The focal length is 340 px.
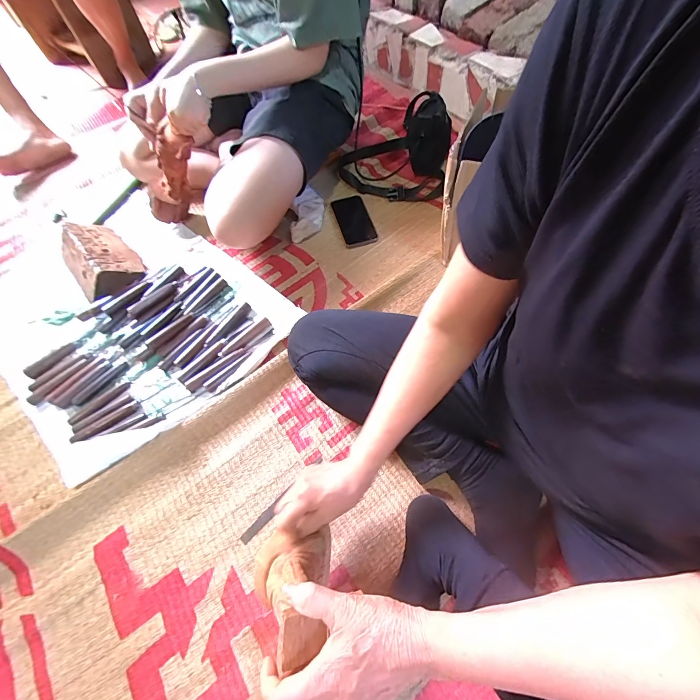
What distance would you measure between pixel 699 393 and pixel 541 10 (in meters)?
1.137

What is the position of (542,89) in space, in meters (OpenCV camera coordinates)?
(0.098, -0.133, 0.172)

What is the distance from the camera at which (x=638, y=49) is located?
13.8 centimetres

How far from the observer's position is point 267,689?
0.871ft

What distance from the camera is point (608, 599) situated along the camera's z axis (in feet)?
0.819

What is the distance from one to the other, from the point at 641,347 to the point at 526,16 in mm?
1090

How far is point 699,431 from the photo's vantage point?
175 millimetres

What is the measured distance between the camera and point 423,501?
0.472 metres

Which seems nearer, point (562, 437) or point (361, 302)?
point (562, 437)

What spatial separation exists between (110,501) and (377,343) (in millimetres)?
485

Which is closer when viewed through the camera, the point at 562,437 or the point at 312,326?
the point at 562,437

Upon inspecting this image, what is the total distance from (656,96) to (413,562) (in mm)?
467

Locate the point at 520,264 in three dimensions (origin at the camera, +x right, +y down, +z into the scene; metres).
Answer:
(0.123, -0.061, 0.242)

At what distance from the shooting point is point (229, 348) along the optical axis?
63.6 cm

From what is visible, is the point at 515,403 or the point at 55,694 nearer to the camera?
the point at 515,403

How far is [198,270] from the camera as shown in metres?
0.734

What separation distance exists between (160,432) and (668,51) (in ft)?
2.147

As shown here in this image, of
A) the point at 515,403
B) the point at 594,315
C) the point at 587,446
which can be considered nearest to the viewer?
the point at 594,315

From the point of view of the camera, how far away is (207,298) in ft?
2.276

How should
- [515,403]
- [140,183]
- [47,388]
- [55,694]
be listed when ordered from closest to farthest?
[515,403] → [55,694] → [47,388] → [140,183]

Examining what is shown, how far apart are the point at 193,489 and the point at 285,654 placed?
0.323 m

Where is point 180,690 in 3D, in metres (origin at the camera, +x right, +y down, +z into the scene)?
(-0.211, 0.424, 0.418)

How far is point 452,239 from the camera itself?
64.3 centimetres
